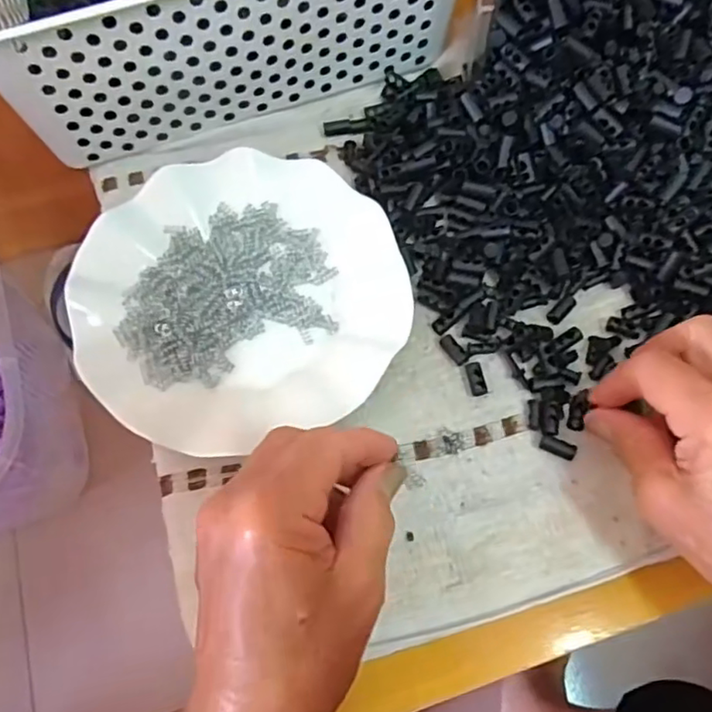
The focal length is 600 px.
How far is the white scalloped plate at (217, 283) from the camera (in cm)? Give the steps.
Edge pixels: (64, 300), (412, 300)
True size ≈ 20.2 cm
Apparent size = 412 - 64 = 348 px
Depth = focal length × true size / apparent size = 600 × 20.2 / 348 = 34.8 cm
